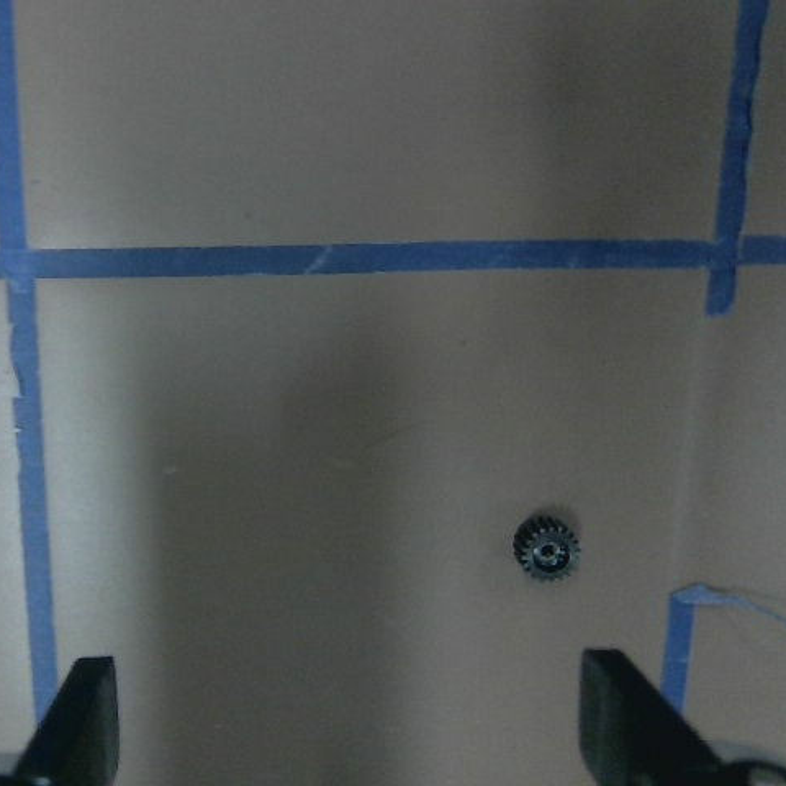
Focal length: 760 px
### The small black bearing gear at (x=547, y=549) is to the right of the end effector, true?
Yes

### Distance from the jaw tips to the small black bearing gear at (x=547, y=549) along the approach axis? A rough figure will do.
Approximately 12cm.

